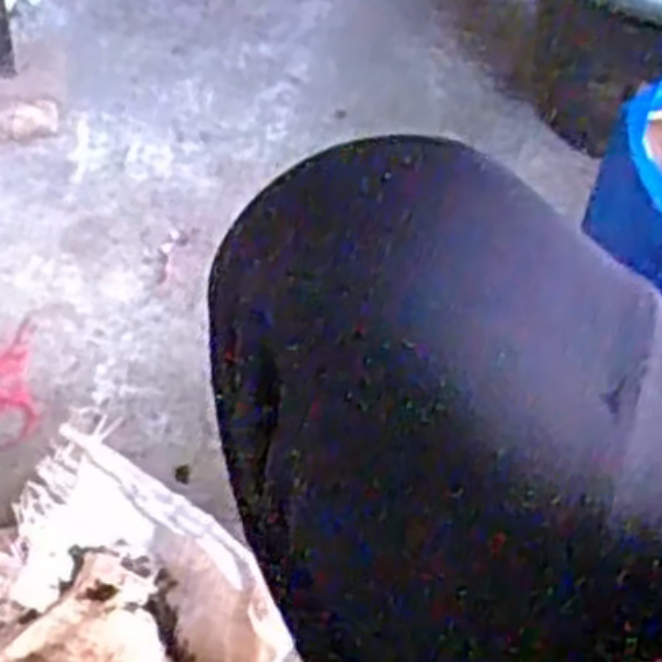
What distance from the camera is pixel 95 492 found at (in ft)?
2.750

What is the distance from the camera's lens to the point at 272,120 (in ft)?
3.682

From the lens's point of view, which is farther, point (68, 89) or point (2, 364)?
point (68, 89)

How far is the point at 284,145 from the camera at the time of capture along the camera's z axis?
1.100 m

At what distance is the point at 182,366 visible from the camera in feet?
3.082

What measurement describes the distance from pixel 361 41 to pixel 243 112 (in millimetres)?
137

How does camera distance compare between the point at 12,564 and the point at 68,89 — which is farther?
the point at 68,89

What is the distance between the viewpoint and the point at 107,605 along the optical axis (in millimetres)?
782

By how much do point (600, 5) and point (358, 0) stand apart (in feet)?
0.890

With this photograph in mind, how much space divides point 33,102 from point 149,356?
28.1 cm

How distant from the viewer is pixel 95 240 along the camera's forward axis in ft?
3.338

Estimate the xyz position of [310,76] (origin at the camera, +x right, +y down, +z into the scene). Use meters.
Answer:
(-0.020, -0.243, 1.168)

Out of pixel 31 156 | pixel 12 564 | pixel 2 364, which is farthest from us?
pixel 31 156

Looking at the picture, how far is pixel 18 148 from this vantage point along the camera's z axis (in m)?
1.069

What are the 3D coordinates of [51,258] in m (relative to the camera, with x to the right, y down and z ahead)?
(-0.236, -0.061, 1.005)

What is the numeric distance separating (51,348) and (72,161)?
19.9 cm

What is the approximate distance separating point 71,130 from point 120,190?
0.261 feet

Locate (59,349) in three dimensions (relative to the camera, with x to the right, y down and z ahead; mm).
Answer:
(-218, 16, 950)

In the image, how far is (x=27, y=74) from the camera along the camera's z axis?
1064mm

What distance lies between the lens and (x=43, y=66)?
108.6cm

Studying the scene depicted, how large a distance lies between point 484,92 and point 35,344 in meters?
0.487

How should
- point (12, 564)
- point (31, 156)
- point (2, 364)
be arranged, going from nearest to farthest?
point (12, 564) < point (2, 364) < point (31, 156)
